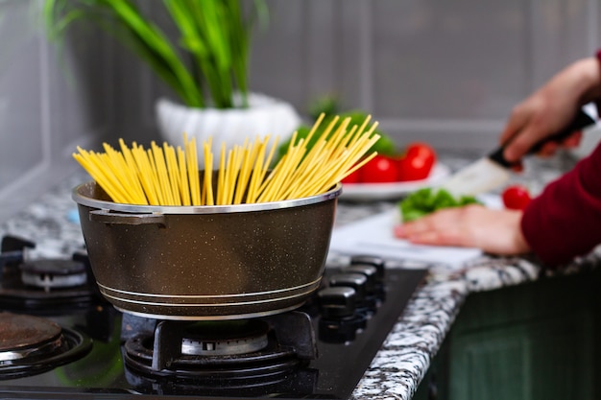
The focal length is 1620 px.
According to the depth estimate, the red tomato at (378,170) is 253 cm from the camera.
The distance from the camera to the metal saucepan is 160 cm.
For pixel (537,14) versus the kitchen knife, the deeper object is pixel (537,14).
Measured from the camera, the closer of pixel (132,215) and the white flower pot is pixel (132,215).
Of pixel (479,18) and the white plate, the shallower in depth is the white plate.
